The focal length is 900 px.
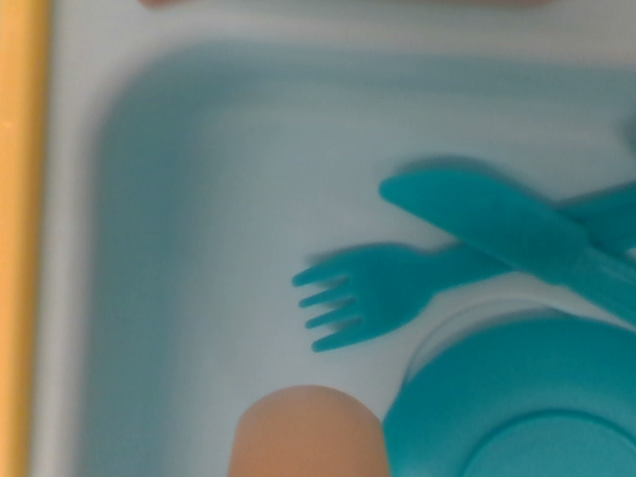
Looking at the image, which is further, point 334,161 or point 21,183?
point 334,161

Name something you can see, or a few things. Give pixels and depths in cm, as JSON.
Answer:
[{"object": "peach-coloured detergent bottle", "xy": [312, 473], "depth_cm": 15.2}, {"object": "teal plate", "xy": [562, 443], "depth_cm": 23.1}, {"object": "pale blue sink", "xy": [198, 237], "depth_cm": 23.7}, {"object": "teal knife", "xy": [567, 259], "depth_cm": 23.2}, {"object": "teal fork", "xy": [382, 291], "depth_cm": 23.8}, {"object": "yellow drying rack", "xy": [21, 192], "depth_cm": 17.3}]

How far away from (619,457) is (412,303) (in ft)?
0.208

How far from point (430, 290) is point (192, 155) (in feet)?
0.234

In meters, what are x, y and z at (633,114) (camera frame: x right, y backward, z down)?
(0.078, -0.224, -0.031)

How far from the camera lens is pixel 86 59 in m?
0.174

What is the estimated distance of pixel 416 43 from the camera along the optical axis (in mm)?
174

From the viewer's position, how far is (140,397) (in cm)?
22.5

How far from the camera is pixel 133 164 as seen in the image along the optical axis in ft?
0.650

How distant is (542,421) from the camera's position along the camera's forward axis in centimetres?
23.1

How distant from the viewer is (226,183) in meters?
0.236

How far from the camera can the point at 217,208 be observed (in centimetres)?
23.7

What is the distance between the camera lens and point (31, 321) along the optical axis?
17.9 cm

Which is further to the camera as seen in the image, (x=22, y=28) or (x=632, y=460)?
(x=632, y=460)

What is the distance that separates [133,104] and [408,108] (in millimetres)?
77

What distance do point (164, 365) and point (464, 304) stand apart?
81 millimetres

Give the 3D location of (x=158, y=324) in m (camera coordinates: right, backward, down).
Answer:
(-0.041, -0.232, 0.022)

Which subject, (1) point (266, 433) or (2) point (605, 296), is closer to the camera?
(1) point (266, 433)
